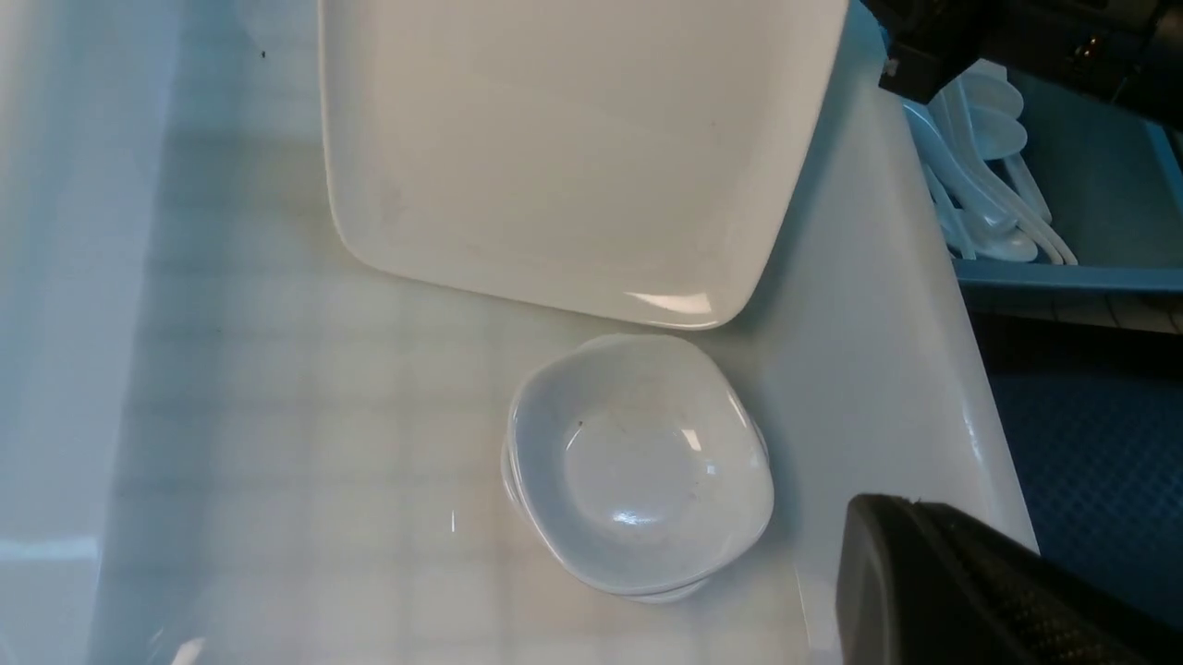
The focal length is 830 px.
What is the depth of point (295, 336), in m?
0.44
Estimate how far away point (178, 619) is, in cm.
37.4
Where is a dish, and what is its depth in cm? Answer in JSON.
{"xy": [639, 462], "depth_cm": 44.3}
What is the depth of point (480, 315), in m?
0.47
